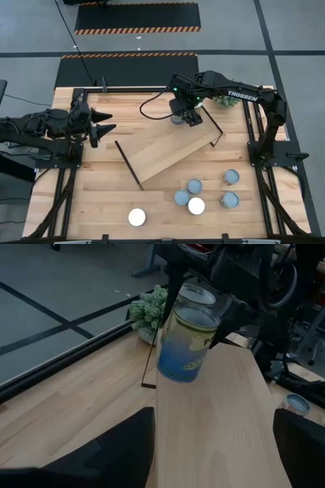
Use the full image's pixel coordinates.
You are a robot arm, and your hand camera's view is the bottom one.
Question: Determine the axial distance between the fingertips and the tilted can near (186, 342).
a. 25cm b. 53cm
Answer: a

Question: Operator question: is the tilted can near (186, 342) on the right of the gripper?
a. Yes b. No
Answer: b

